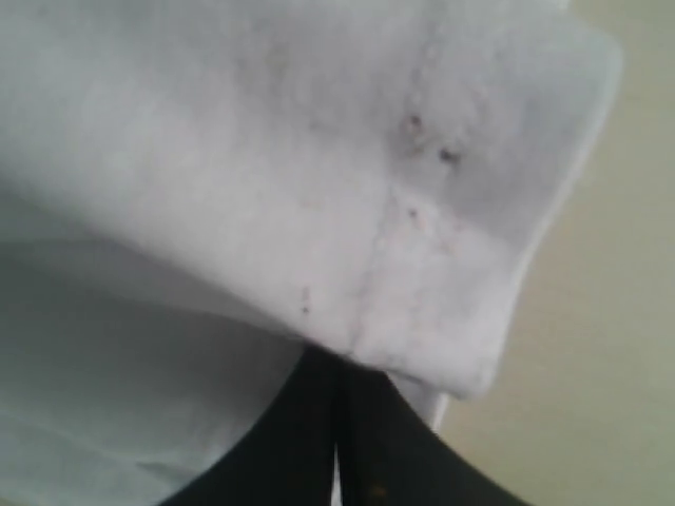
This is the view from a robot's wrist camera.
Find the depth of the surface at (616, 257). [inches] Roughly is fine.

5

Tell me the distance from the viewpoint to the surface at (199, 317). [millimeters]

129

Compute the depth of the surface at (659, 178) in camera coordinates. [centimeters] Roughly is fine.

11

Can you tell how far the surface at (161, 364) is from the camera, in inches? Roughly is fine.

5

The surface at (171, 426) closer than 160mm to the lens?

yes

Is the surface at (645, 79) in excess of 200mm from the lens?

no

